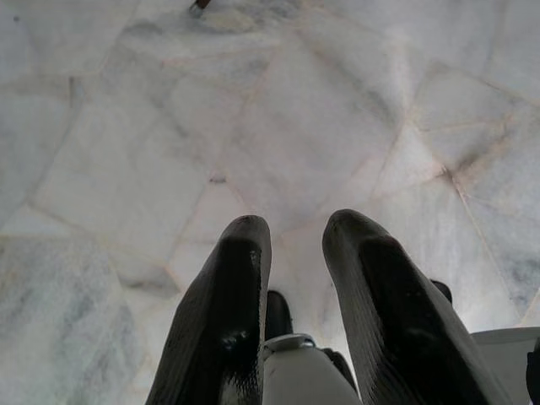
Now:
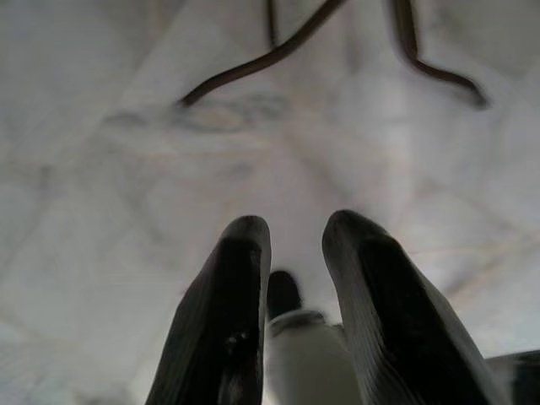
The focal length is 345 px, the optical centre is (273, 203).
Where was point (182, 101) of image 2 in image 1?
[196, 4]
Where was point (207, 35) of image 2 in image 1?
out of view
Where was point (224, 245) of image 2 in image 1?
on the gripper
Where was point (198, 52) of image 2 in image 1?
out of view
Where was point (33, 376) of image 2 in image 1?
[78, 261]
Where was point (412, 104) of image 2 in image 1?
out of view
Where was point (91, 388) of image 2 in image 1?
[132, 268]
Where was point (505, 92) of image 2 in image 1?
out of view
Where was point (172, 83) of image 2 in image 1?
out of view
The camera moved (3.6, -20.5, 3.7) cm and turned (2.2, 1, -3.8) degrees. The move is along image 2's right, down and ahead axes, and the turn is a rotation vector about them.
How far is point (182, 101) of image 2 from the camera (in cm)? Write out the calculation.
In image 1: (196, 4)
Lens distortion: small
With the camera's turn undone = (196, 4) rotated by (-2.2, -1, 3.8) degrees = (204, 16)
Shift in y = 16 - 101 = -85 px
Pixels from centre = 16 - 203 = -187 px
Depth = (focal length * move down - pixels from centre * move ahead) / shift = (345 * (-20.5) - (-187) * 3.7) / (-85) = (-7072.5 - (-691.9)) / (-85) = -6380.6 / (-85) = 75.1 cm
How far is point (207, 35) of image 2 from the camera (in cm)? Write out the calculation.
In image 1: out of view, so can't triangulate
Depth ≈ 80.3 cm
